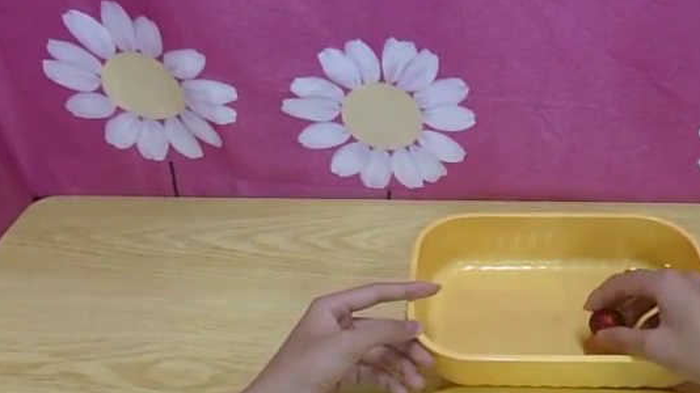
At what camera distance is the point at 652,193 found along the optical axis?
65.1 centimetres

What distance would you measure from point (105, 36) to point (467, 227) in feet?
1.239

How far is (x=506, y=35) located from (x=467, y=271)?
0.778ft

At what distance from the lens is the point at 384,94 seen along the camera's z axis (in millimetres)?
622

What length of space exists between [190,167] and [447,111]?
281 mm

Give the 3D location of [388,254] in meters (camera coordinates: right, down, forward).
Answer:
(0.038, 0.062, 0.648)

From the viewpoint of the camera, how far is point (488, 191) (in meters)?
0.683

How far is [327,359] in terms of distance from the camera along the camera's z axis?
458mm

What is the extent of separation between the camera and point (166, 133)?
0.691 m

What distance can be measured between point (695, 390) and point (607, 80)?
0.977 feet

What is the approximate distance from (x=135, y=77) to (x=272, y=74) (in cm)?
13.6

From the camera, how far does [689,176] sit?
62.5 centimetres

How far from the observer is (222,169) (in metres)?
0.713

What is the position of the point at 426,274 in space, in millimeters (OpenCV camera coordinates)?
(70, 78, 597)

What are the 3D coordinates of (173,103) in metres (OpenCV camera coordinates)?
(-0.168, -0.101, 0.662)

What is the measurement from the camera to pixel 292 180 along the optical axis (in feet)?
2.306

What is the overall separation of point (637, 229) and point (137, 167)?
0.509m

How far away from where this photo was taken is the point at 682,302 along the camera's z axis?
42.0 cm

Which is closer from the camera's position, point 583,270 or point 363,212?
point 583,270
